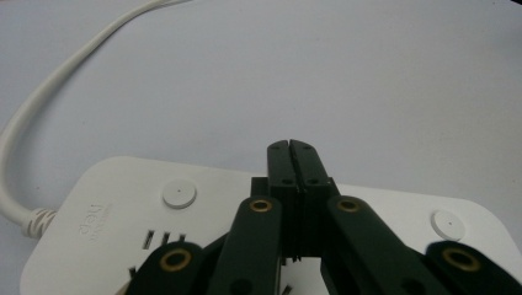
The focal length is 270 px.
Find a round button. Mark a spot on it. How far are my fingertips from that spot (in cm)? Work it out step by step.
Where the fingertips would meet: at (283, 165), depth ≈ 11.4 cm
Round button: at (180, 188), depth ≈ 12.0 cm
Forward = object depth − fingertip depth = 12.0 − 11.4 = 0.6 cm
Right of the fingertips ≈ -4.6 cm
Down from the fingertips ≈ 1.1 cm
Total distance = √(forward² + right² + down²) = √(0.6² + (-4.6)² + 1.1²) = 4.8 cm
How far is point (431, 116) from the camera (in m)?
0.230
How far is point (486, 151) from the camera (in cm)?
20.8
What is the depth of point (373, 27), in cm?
33.0
